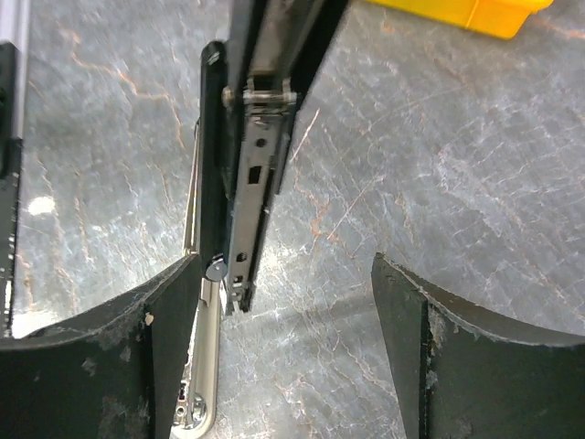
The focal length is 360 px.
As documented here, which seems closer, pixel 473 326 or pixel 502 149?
pixel 473 326

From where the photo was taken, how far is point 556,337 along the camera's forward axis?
67 mm

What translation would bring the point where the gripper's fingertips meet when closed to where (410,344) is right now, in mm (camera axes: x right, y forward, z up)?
(38, -44, -19)

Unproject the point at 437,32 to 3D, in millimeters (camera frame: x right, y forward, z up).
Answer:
(166, 401, 213)

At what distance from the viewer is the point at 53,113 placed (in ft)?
1.36

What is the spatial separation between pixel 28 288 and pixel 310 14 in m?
0.38

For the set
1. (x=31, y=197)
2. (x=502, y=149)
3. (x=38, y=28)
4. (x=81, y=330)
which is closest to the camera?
(x=81, y=330)

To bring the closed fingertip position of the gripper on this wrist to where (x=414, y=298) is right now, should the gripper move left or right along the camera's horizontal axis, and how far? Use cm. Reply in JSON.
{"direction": "right", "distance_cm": 3.8}

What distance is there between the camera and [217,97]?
0.396 feet

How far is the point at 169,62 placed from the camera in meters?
0.42

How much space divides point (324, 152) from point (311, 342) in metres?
0.18

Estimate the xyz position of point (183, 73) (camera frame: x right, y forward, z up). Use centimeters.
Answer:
(-12.6, 41.6, 17.1)

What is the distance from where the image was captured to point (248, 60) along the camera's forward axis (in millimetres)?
96

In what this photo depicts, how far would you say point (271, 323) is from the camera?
0.31 metres

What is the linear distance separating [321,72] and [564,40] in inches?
10.33

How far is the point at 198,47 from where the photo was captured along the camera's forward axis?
429 mm

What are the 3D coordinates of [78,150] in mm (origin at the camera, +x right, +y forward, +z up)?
(-236, 393, 77)

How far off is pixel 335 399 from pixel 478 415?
0.777ft

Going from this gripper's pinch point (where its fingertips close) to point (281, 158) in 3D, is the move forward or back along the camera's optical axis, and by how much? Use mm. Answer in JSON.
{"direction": "back", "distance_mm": 23}

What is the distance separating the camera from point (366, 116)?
14.63 inches

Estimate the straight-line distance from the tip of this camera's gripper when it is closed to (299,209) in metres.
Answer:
0.20

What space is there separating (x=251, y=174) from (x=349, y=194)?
0.740ft

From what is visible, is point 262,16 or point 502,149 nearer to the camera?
point 262,16

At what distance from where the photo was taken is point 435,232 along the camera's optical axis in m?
0.32

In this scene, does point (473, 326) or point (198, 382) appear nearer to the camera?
point (473, 326)

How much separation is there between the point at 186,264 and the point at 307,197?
223mm

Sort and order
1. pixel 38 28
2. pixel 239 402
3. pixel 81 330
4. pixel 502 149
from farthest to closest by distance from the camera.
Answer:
1. pixel 38 28
2. pixel 502 149
3. pixel 239 402
4. pixel 81 330
